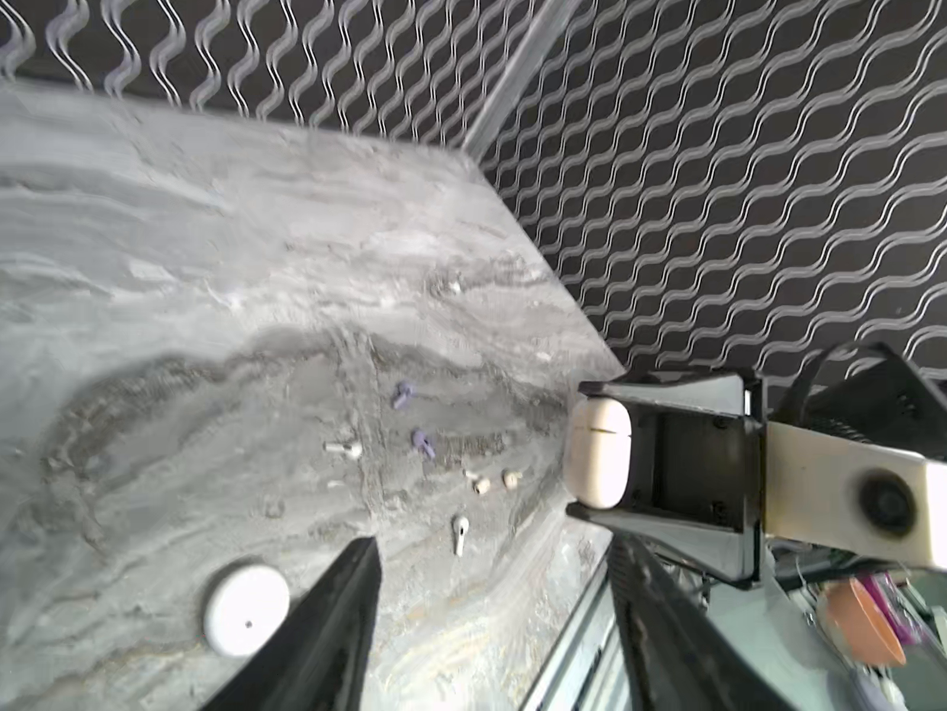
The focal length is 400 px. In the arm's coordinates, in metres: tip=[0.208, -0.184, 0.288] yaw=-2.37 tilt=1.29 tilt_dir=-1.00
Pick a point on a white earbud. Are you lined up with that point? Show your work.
White earbud: pixel (344, 448)
Where the gripper would land if lowered vertically: (257, 679)
Gap right in the image ≈ 0.014 m
Gap up in the image ≈ 0.158 m
Image right, in the arm's axes = (cos(yaw), sin(yaw)) = (cos(-2.37), sin(-2.37)) = (-0.717, -0.697)
Image up, in the arm's axes = (-sin(yaw), cos(yaw)) = (0.697, -0.717)
Move = gap right × image right + gap up × image up = 0.014 × (-0.717, -0.697) + 0.158 × (0.697, -0.717) = (0.100, -0.123) m
Target = tip + move = (0.208, -0.184) + (0.100, -0.123) = (0.308, -0.307) m
Length of the move = √(0.100² + (-0.123)²) = 0.159 m
Lined up (within 0.02 m)? 0.159 ≥ 0.02, so no
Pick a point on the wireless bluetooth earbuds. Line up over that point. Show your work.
Wireless bluetooth earbuds: pixel (424, 442)
Where the gripper would land if lowered vertically: (257, 679)
Gap right in the image ≈ 0.094 m
Gap up in the image ≈ 0.188 m
Image right, in the arm's axes = (cos(yaw), sin(yaw)) = (cos(-2.37), sin(-2.37)) = (-0.717, -0.697)
Image up, in the arm's axes = (-sin(yaw), cos(yaw)) = (0.697, -0.717)
Move = gap right × image right + gap up × image up = 0.094 × (-0.717, -0.697) + 0.188 × (0.697, -0.717) = (0.064, -0.200) m
Target = tip + move = (0.208, -0.184) + (0.064, -0.200) = (0.272, -0.384) m
Length of the move = √(0.064² + (-0.200)²) = 0.210 m
Already lined up (within 0.02 m)? 0.210 ≥ 0.02, so no
